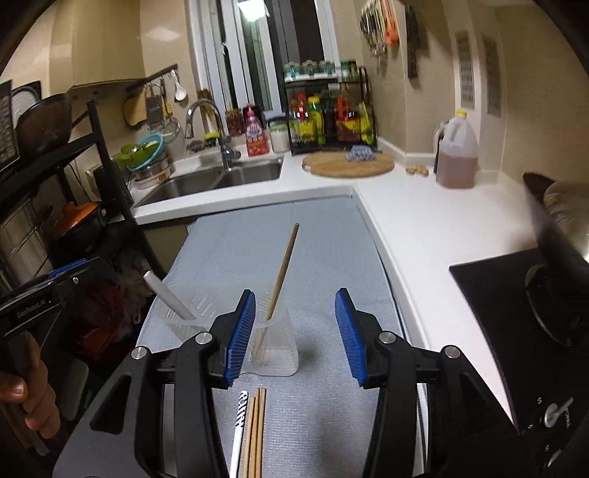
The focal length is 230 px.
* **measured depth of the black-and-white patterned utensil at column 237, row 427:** 21.7 centimetres
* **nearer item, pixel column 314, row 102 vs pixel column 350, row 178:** Pixel column 350, row 178
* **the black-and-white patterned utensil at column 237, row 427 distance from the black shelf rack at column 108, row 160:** 86.0 centimetres
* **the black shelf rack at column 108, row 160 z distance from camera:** 55.9 centimetres
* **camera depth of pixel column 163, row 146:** 102.5 centimetres
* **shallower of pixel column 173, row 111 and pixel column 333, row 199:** Pixel column 333, row 199
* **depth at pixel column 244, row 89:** 104.1 centimetres
